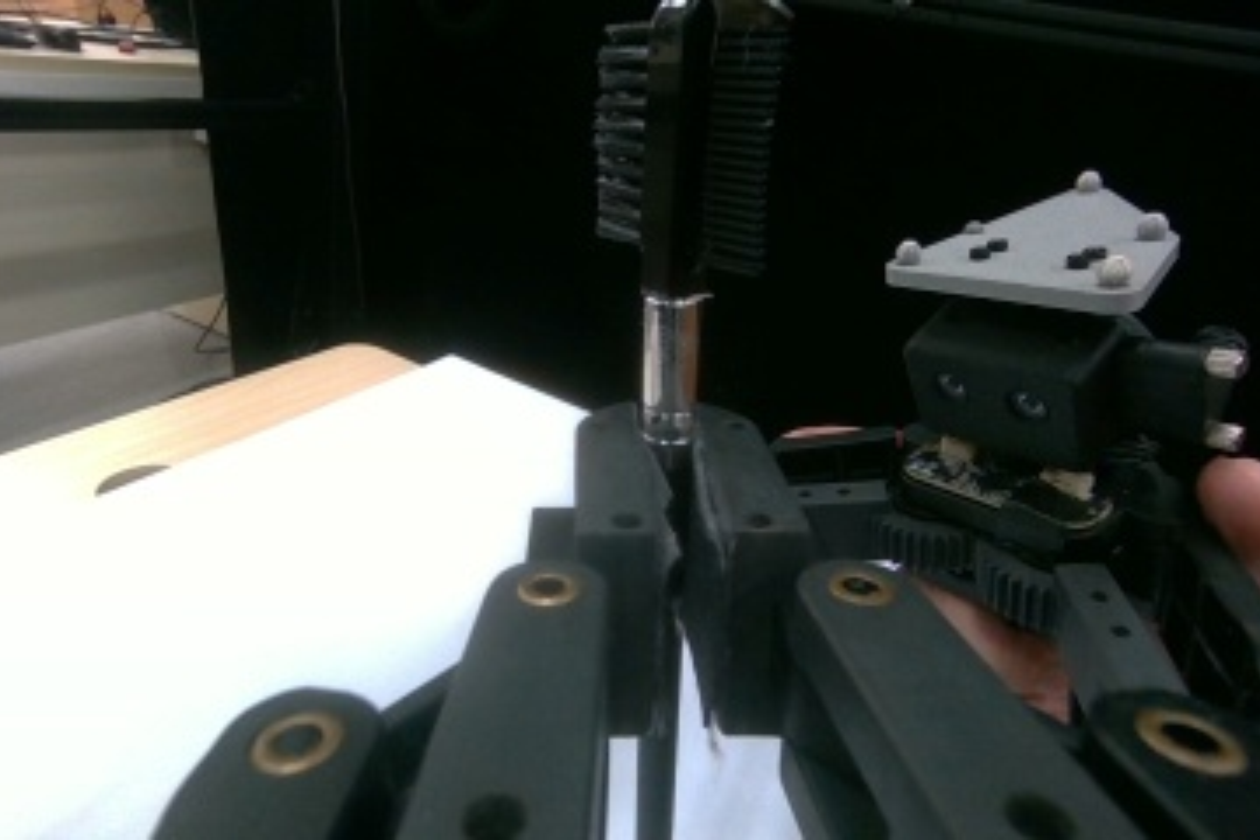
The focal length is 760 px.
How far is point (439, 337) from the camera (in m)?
1.41
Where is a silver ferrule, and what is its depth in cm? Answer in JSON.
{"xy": [673, 313], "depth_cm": 9.1}
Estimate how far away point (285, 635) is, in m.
0.33
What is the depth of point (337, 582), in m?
0.36
